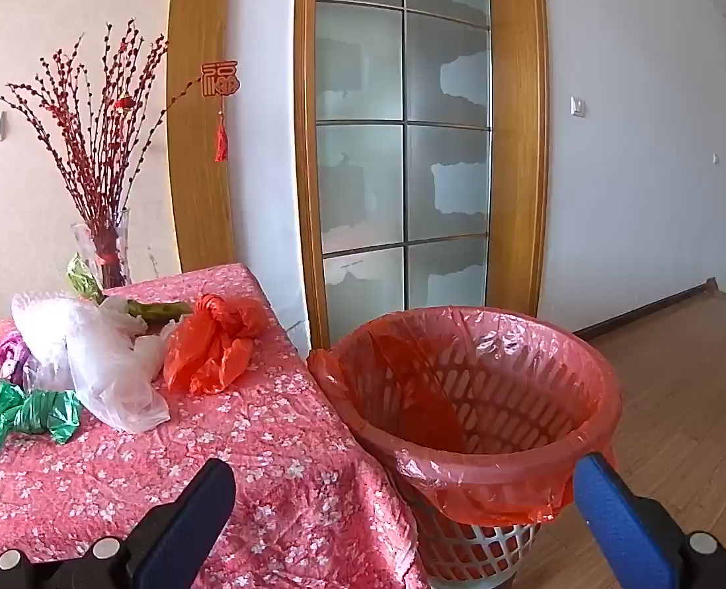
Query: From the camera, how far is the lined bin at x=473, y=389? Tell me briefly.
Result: The camera is separated from the lined bin at x=473, y=389 by 51.2 cm.
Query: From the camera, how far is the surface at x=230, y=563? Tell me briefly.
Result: The camera is separated from the surface at x=230, y=563 by 22.6 cm.
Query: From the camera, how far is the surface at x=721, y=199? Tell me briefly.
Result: The camera is separated from the surface at x=721, y=199 by 247.1 cm.
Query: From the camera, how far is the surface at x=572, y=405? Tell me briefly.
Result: The camera is separated from the surface at x=572, y=405 by 38.8 cm.
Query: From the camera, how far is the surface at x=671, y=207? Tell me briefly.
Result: The camera is separated from the surface at x=671, y=207 by 208.9 cm.
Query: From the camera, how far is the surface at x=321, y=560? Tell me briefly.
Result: The camera is separated from the surface at x=321, y=560 by 25.4 cm.
